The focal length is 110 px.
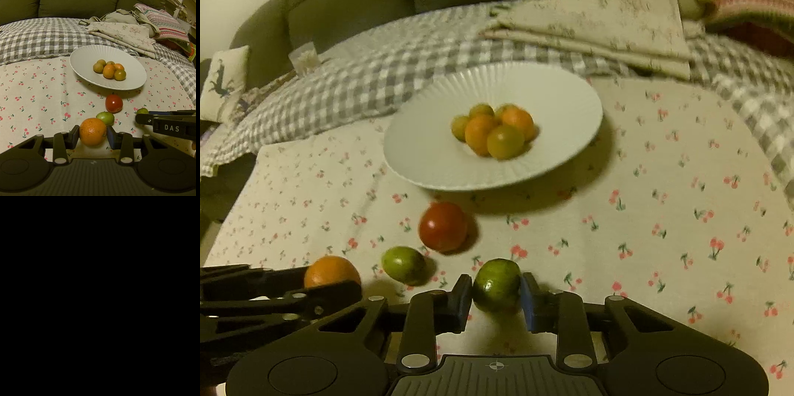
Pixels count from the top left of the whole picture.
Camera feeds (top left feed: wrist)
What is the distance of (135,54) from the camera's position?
38.4cm

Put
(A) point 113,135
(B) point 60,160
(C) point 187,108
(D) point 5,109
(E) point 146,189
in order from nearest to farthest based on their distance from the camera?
1. (E) point 146,189
2. (B) point 60,160
3. (A) point 113,135
4. (D) point 5,109
5. (C) point 187,108

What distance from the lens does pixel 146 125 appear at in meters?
0.225

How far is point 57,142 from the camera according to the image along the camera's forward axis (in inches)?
3.18

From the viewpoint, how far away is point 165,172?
0.043m

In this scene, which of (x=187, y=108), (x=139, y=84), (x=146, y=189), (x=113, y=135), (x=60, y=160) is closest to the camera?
(x=146, y=189)

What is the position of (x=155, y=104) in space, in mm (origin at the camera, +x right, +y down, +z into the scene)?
(155, 17, 273)

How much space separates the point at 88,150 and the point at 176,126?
13.8 cm

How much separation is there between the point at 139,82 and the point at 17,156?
10.91 inches

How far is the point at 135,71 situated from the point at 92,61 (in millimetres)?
130

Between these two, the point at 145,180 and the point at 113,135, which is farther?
the point at 113,135

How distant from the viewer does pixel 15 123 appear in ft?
0.560

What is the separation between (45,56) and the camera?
0.306m

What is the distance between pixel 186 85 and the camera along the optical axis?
0.324 meters

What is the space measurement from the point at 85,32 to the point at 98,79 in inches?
9.04

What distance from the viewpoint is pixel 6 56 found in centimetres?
25.5

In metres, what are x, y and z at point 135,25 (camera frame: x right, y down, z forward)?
(0.196, -0.379, 0.471)

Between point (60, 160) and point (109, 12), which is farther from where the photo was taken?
point (109, 12)

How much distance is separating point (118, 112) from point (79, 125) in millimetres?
89

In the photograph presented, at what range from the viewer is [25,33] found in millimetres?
290

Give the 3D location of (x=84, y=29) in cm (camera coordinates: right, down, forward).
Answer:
(-5.6, -28.7, 40.4)

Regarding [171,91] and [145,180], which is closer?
[145,180]

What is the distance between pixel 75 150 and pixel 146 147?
0.129 m
